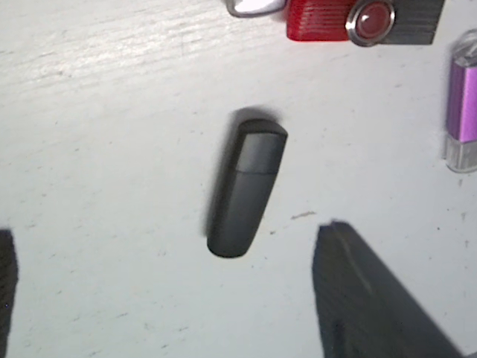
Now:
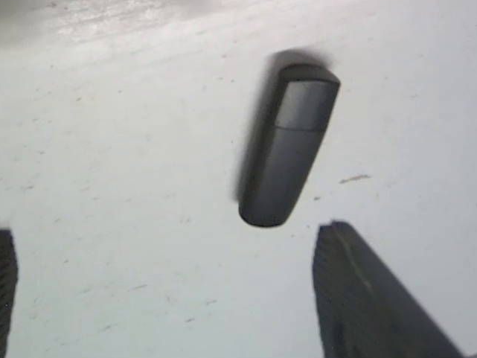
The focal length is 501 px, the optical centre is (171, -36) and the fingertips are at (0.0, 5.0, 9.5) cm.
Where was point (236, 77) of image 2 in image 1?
[204, 130]
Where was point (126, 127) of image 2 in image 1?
[115, 173]
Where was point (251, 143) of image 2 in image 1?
[217, 185]
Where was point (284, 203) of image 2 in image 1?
[245, 237]
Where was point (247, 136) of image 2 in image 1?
[213, 180]
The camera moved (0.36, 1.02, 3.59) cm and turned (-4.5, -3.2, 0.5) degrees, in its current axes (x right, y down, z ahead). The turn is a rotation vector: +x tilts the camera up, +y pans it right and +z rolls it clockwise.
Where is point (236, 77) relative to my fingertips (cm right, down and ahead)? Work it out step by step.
Match in image 1: (204, 130)
Lens distortion: small, but non-square pixels can throw off triangulation
Depth ≈ 14.1 cm
Right of the camera ≈ 1.8 cm
Down from the camera ≈ 3.0 cm
Offset = (right, down, depth) - fingertips = (1.8, 3.0, 14.1) - (0.0, 5.0, 9.5) = (1.8, -2.0, 4.6) cm
Would closing now pinch that exact spot? no
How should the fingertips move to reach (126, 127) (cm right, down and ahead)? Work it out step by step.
Match in image 1: (115, 173)
Lens distortion: small
Without the rotation = (115, 173) rotated by (4.5, 3.2, -0.5) degrees = (146, 128)
Disparity in x = 146 - 126 = 20 px
Pixels from centre = 146 - 171 = -25 px
Depth = (focal length × move right - pixels from centre × move ahead) / disparity = (501 × 0.36 - (-25) × 3.59) / 20 = (180.36 - (-89.75)) / 20 = 270.11 / 20 = 13.5 cm
Right of the camera ≈ -1.2 cm
Down from the camera ≈ 4.1 cm
Offset = (right, down, depth) - fingertips = (-1.2, 4.1, 13.5) - (0.0, 5.0, 9.5) = (-1.2, -0.9, 4.0) cm
Would closing now pinch that exact spot? no
